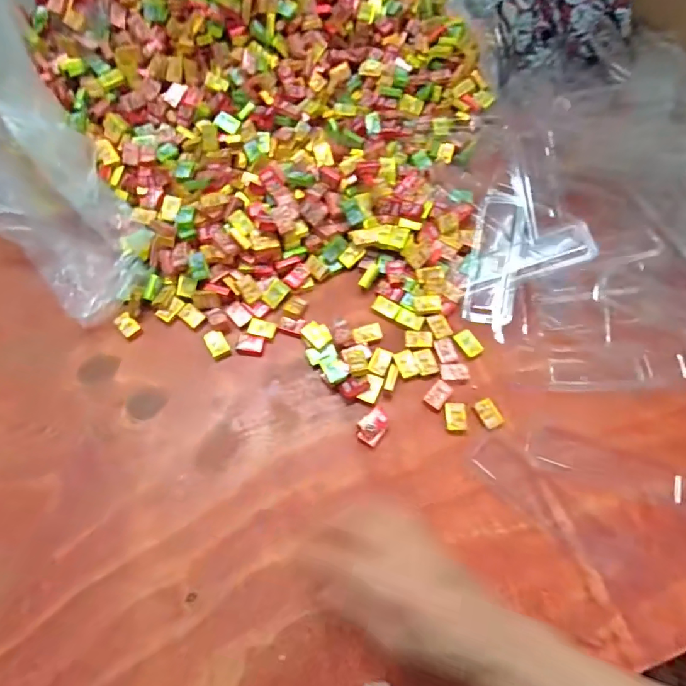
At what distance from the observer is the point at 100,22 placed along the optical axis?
21.56 inches

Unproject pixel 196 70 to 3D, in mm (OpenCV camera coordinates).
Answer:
(-173, -323, 555)

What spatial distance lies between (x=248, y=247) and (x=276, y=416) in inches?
6.51

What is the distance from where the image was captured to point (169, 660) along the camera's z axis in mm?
337

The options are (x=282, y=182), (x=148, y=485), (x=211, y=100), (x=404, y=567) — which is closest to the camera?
(x=404, y=567)

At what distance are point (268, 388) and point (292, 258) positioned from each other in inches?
5.35

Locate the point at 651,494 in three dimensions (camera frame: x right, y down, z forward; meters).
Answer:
(0.257, 0.126, 0.391)

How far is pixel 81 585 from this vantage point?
1.175 feet

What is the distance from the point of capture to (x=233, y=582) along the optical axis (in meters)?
0.361

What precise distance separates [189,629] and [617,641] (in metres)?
0.317

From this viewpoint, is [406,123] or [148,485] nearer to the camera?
[148,485]

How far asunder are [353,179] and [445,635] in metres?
0.409

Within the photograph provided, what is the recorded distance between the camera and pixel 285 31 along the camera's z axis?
1.871ft

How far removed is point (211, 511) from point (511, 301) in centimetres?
32.9

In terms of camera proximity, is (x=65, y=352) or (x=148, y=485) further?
(x=65, y=352)

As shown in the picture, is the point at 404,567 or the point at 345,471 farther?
the point at 345,471

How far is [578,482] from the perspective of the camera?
1.290ft

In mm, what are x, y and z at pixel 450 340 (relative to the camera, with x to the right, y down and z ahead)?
(102, -3, 443)

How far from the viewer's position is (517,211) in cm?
48.1

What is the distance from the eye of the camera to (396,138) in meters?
0.539

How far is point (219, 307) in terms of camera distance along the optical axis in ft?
1.506

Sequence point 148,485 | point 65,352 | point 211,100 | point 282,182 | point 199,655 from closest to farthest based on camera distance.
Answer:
point 199,655
point 148,485
point 65,352
point 282,182
point 211,100

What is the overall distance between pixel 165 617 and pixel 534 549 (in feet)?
0.940
